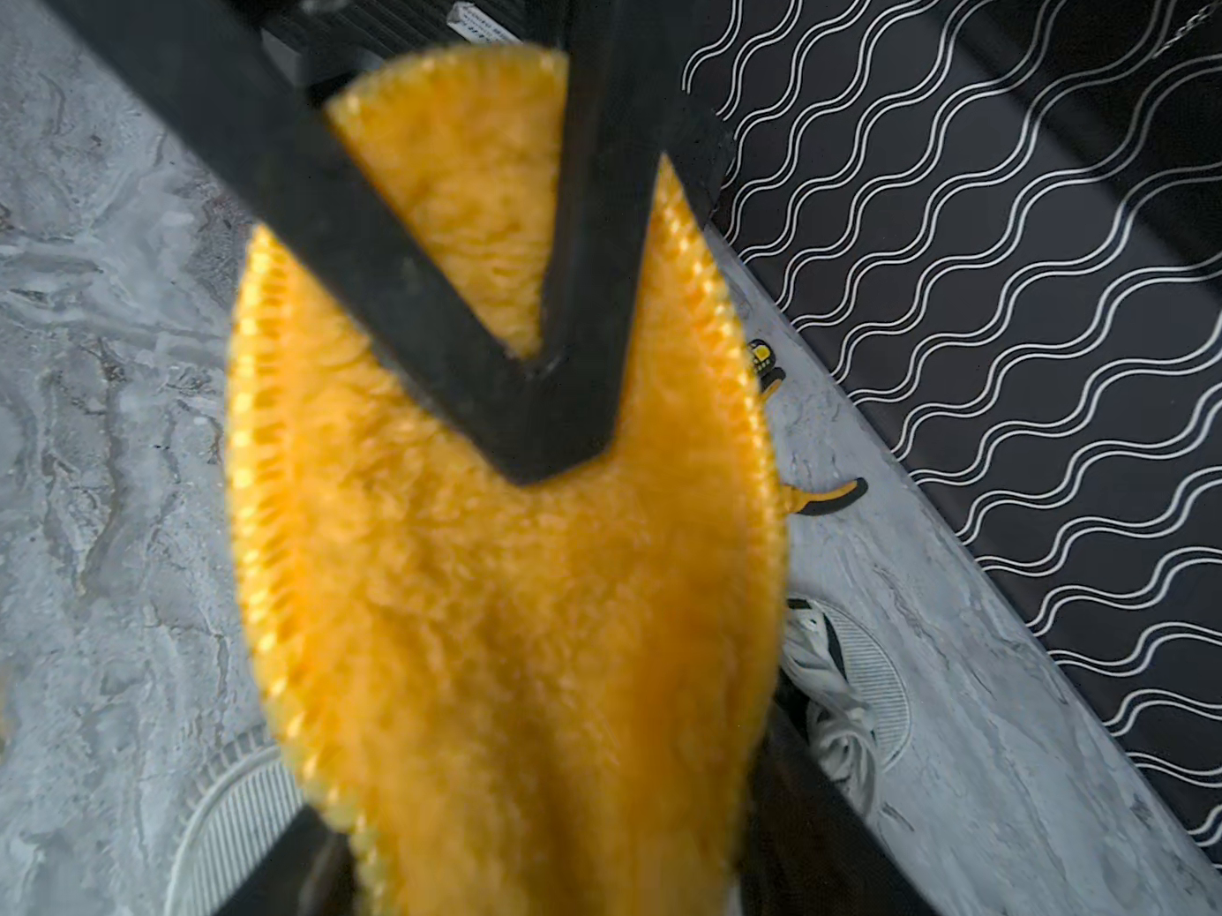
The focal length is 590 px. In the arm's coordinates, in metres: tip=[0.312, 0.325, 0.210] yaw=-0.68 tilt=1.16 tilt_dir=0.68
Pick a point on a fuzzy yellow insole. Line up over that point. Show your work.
Fuzzy yellow insole: at (510, 604)
Spot straight below the gripper: (582, 727)
Offset right in the picture ≈ -0.022 m
Offset up in the picture ≈ 0.008 m
Picture right, in the arm's axes = (cos(yaw), sin(yaw)) = (cos(-0.68), sin(-0.68)) = (0.778, -0.629)
Picture up, in the arm's axes = (-sin(yaw), cos(yaw)) = (0.629, 0.778)
Move = offset right × picture right + offset up × picture up = -0.022 × (0.778, -0.629) + 0.008 × (0.629, 0.778) = (-0.012, 0.020) m
New position = tip + move = (0.312, 0.325) + (-0.012, 0.020) = (0.300, 0.345) m
Length of the move = √((-0.012)² + 0.020²) = 0.023 m
Lined up already (within 0.02 m)? 0.023 ≥ 0.02, so no
